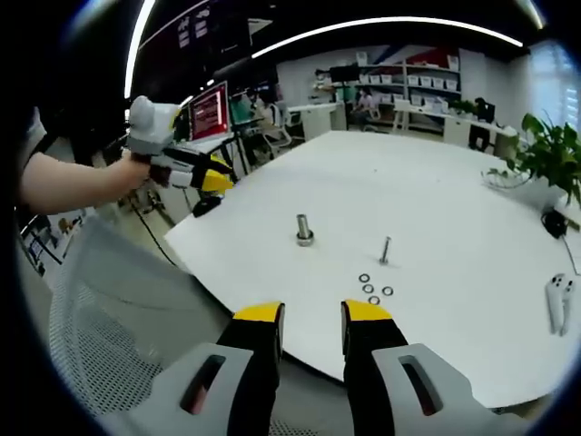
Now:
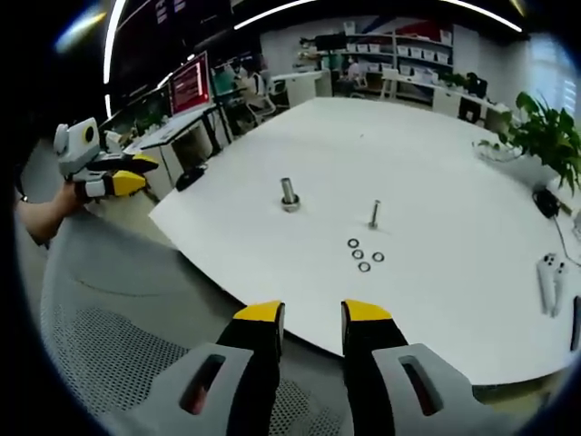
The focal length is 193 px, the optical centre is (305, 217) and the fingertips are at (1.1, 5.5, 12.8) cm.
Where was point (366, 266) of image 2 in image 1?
[376, 300]
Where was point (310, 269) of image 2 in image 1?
[320, 301]
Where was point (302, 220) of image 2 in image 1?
[315, 255]
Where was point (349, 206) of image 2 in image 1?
[361, 242]
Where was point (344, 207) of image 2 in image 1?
[356, 243]
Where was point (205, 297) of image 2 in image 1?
[218, 322]
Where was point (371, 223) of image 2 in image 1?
[382, 259]
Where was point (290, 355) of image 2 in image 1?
[294, 379]
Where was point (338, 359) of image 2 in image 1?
[342, 385]
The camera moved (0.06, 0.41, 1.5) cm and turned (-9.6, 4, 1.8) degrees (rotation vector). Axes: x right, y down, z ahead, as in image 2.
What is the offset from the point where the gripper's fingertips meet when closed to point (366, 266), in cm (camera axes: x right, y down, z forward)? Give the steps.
Same point in image 1: (376, 300)
Lens distortion: too large to triangulate
Depth by eye ≈ 27.7 cm
Right of the camera ≈ 9.4 cm
Down from the camera ≈ 7.5 cm
Offset = (right, down, depth) − fingertips = (9.4, 7.5, 27.7) − (1.1, 5.5, 12.8) = (8.3, 2.0, 14.9) cm
Between the fingers? no
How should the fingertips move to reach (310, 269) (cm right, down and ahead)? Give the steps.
Same point in image 1: (320, 301)
Lens distortion: small
Corrected for the turn = (320, 301) rotated by (9.6, -4, -1.8) degrees = (308, 264)
Shift in y = 264 − 269 = -5 px, too small to triangulate
Depth by eye ≈ 28.9 cm
Right of the camera ≈ 0.7 cm
Down from the camera ≈ 8.0 cm
Offset = (right, down, depth) − fingertips = (0.7, 8.0, 28.9) − (1.1, 5.5, 12.8) = (-0.4, 2.5, 16.1) cm
Between the fingers? no
